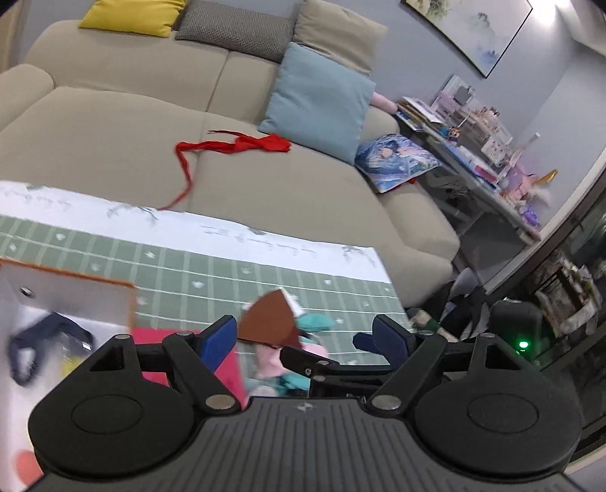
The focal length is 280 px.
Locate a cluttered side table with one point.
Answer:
(473,151)

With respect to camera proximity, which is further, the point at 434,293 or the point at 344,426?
the point at 434,293

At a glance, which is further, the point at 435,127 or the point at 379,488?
the point at 435,127

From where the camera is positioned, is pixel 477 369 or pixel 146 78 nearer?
pixel 477 369

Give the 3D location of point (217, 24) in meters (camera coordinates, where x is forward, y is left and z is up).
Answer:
(0.812, 0.348, 0.913)

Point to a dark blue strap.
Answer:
(30, 348)

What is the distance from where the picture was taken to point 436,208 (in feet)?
3.693

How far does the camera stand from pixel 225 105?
0.997 metres

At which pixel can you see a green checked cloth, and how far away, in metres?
[227, 272], 0.504 metres

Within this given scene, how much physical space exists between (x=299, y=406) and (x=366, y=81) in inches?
51.81

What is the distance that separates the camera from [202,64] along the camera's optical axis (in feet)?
2.877

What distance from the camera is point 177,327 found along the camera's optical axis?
383 mm

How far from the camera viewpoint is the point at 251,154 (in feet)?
2.653

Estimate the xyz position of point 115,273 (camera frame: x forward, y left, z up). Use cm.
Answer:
(38.5, 30.6, -3.3)

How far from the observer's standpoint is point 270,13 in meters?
0.900

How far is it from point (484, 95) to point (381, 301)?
64.96 inches

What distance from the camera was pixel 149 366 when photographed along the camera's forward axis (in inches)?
3.24

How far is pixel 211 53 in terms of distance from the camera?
2.856ft

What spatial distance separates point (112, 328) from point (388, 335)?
0.378 metres

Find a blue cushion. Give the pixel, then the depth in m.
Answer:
(317,102), 0.992 m

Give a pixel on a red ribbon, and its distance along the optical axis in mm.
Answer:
(235,146), 763 mm

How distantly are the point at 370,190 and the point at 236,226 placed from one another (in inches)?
26.22

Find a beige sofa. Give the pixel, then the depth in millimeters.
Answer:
(113,125), 622 millimeters
